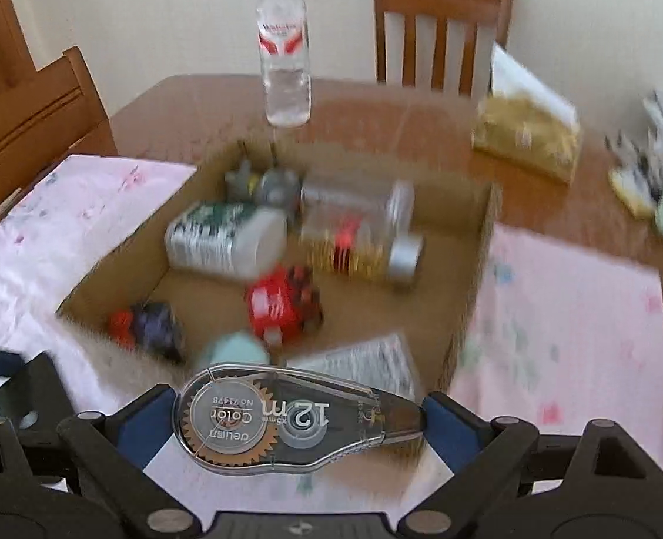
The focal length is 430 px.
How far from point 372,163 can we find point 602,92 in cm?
110.7

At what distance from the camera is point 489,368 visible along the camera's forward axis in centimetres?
30.3

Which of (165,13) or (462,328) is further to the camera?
(165,13)

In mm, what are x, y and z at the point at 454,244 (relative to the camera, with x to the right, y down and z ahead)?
(108, -22, 377)

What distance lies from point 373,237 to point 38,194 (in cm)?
47.0

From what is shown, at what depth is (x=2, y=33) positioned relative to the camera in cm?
136.6

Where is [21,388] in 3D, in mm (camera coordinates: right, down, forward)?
(-163, 62, 182)

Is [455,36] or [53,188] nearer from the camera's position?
[53,188]

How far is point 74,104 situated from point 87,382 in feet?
1.766

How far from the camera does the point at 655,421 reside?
0.837 feet

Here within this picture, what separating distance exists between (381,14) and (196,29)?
67.3cm

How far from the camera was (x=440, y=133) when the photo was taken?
53.8cm

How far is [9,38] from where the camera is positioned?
1385 millimetres

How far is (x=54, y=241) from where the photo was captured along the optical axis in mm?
423

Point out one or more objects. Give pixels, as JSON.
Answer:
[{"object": "clear teardrop-shaped correction tape dispenser", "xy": [291, 422]}]

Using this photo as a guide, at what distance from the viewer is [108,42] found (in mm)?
1440

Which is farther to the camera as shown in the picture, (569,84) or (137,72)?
(137,72)

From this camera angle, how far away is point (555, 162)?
45.0 centimetres
